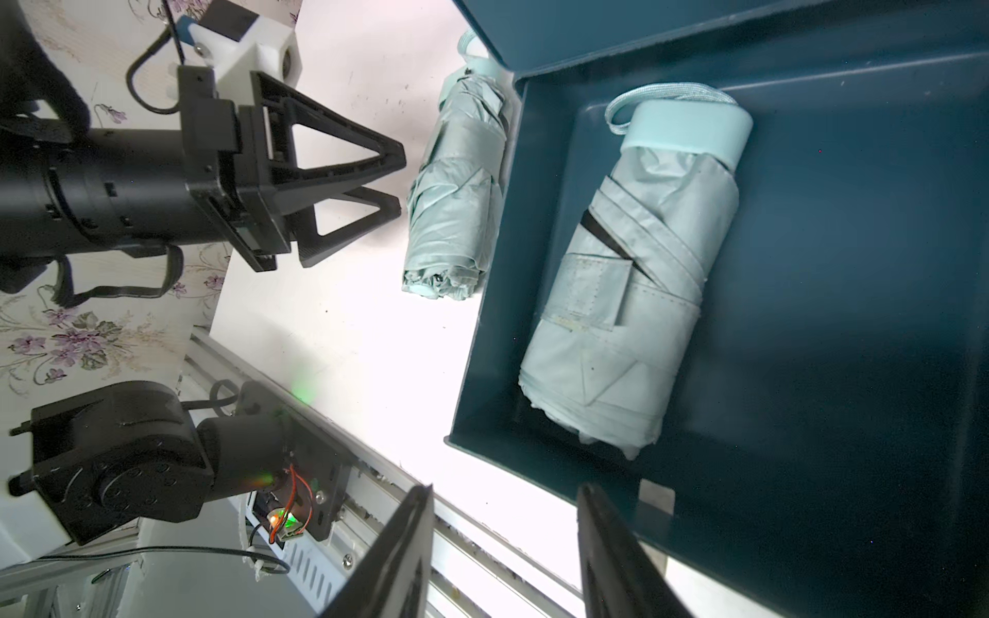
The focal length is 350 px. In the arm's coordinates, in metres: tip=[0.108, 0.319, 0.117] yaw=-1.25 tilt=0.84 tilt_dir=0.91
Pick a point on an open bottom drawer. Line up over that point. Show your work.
Open bottom drawer: pixel (830, 375)
Spot straight below the gripper: (606, 448)
Gap right in the image ~ 0.093 m
Gap up in the image ~ 0.036 m
Image right, in the arm's axes = (cos(yaw), sin(yaw)) = (cos(-1.25), sin(-1.25)) = (0.315, -0.949)
Image up, in the arm's axes = (-sin(yaw), cos(yaw)) = (0.949, 0.315)
Move = gap right * image right + gap up * image up = 0.093 * (0.315, -0.949) + 0.036 * (0.949, 0.315) = (0.063, -0.077) m
New position = tip + move = (0.108, 0.319) + (0.063, -0.077) = (0.171, 0.242) m
Length of the move = sqrt(0.063**2 + (-0.077)**2) = 0.099 m
Lined up to begin with (within 0.02 m)? 0.099 >= 0.02, so no
